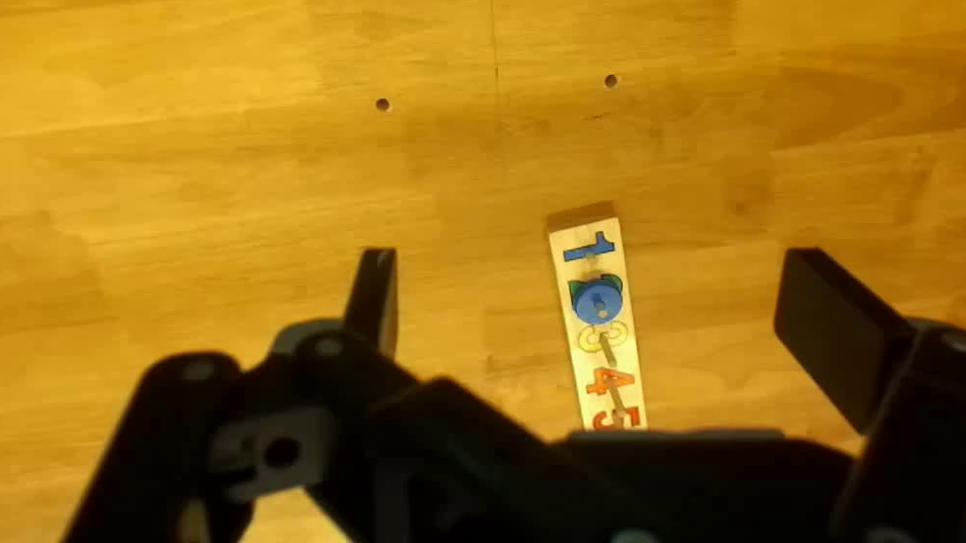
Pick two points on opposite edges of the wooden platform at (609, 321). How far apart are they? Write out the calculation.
Actual span ≈ 5.5 cm
Opposite edges: (565, 329), (633, 317)
Apparent span = √((633 − 565)² + (329 − 317)²) = 69 px
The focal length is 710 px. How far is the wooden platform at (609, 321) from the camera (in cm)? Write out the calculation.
Depth = focal length × actual span ÷ apparent span = 710 × 5.5 ÷ 69 = 56.6 cm
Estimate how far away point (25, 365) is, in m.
0.559
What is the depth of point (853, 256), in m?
0.572
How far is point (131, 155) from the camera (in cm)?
49.5
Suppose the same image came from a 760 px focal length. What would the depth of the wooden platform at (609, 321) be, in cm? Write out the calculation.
Depth = focal length × actual span ÷ apparent span = 760 × 5.5 ÷ 69 = 60.6 cm
